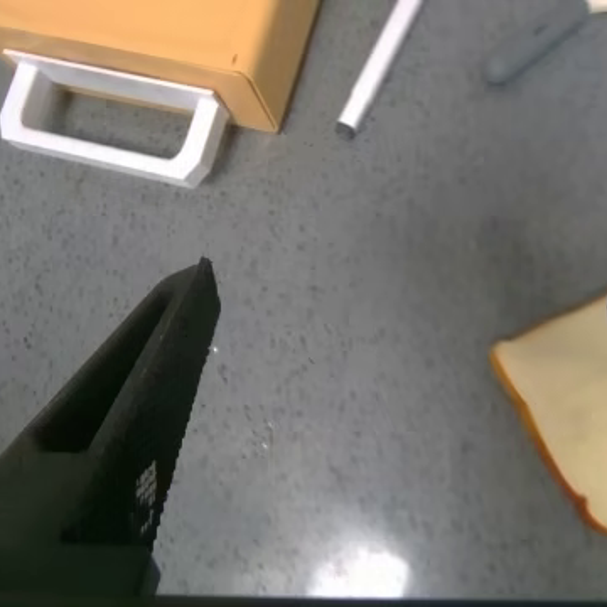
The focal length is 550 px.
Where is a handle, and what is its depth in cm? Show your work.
Position in the image: (44, 73)
Endpoints: (100, 165), (119, 73)
Size in the image = sqrt((119 - 100)^2 + (165 - 73)^2) = 94 px
Actual size ≈ 6.0 cm
Depth = focal length * actual size / size in the image = 550 * 6.0 / 94 = 35.1 cm
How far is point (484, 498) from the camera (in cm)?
33.3
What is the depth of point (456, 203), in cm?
36.5
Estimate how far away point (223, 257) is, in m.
0.373
